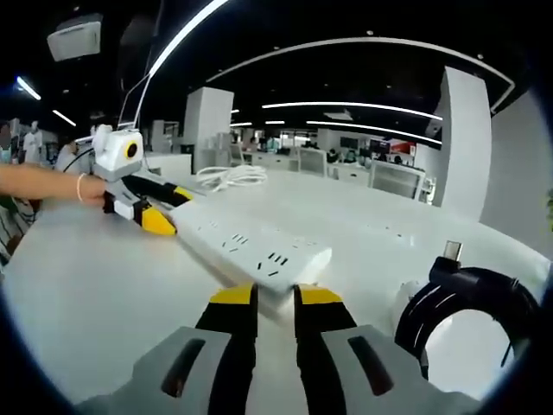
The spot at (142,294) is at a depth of eleven centimetres.
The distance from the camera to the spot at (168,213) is twenty-two centimetres.
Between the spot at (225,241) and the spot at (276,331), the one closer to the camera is the spot at (276,331).
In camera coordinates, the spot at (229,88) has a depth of four hundred twenty-two centimetres.
